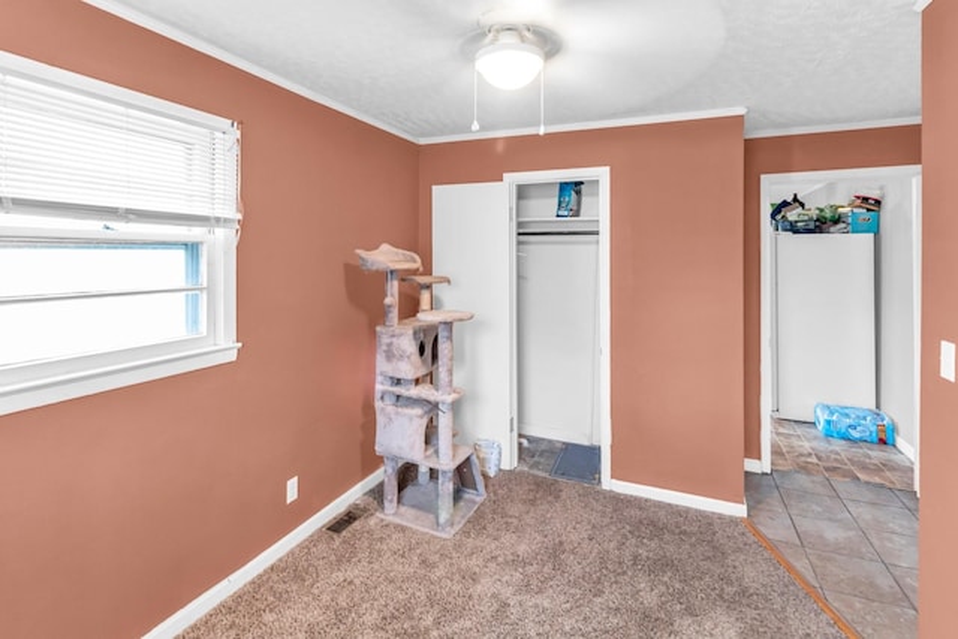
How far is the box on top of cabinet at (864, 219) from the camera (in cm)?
417.2
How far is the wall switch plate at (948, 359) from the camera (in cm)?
145.2
